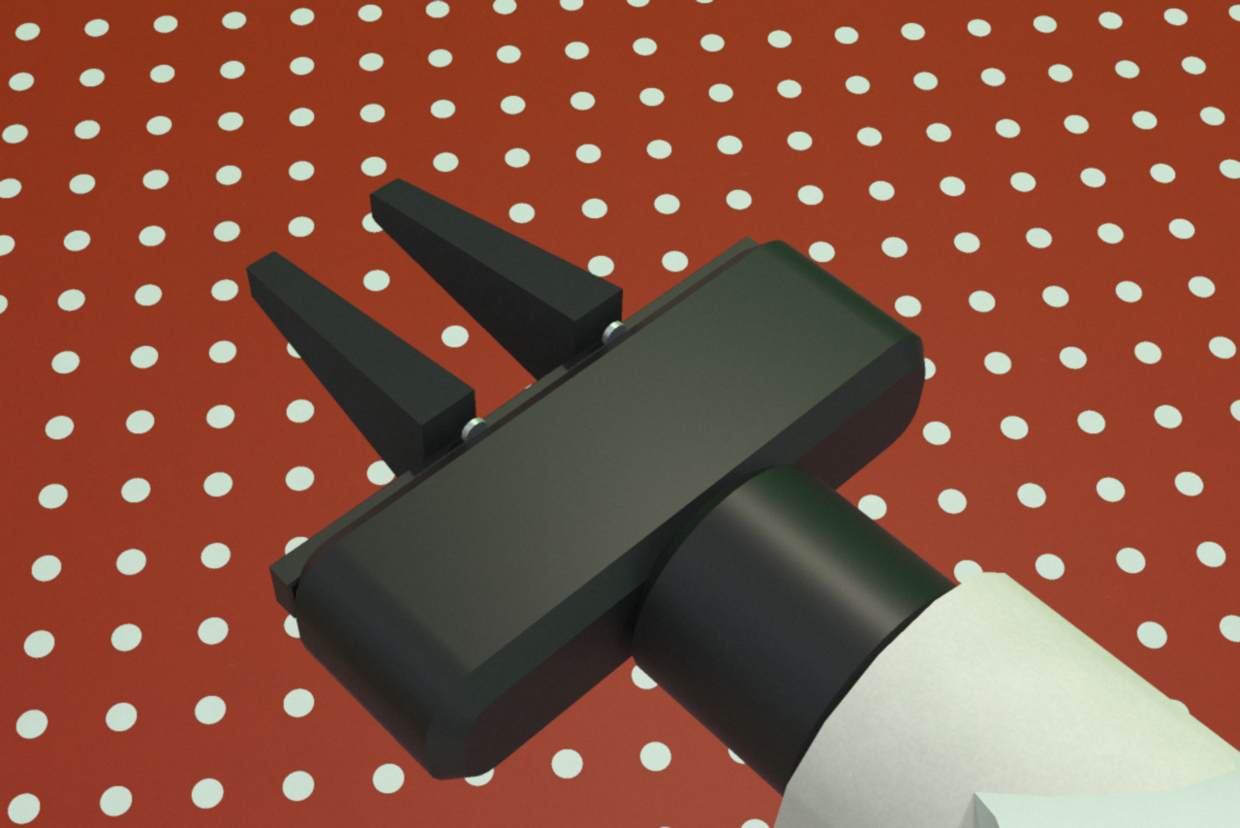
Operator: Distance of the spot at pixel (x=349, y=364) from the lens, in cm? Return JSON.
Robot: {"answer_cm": 32.2}
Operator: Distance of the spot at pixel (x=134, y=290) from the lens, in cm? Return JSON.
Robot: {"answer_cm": 131.0}
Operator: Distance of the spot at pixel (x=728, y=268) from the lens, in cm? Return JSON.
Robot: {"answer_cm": 33.3}
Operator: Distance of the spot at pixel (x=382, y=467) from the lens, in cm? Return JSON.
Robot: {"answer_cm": 123.0}
